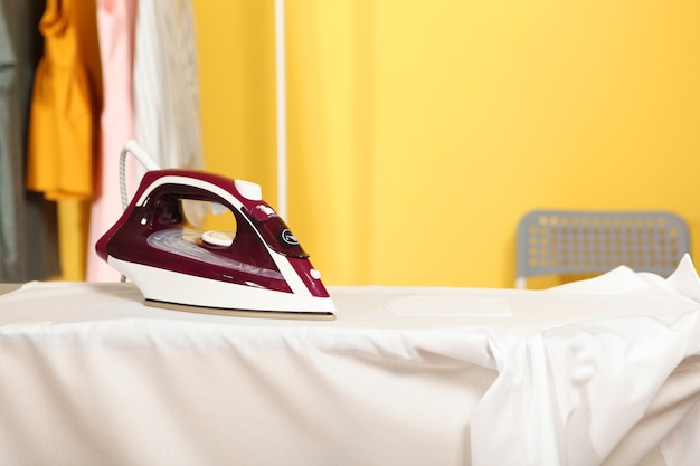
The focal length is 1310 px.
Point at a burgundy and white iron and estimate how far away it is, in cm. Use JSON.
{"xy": [211, 255], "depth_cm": 159.5}
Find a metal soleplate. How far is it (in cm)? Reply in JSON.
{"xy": [244, 313], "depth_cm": 154.3}
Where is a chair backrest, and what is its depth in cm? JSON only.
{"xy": [598, 241], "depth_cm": 284.4}
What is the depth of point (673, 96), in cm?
287.1
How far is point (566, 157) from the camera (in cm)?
290.1
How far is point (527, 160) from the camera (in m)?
2.91
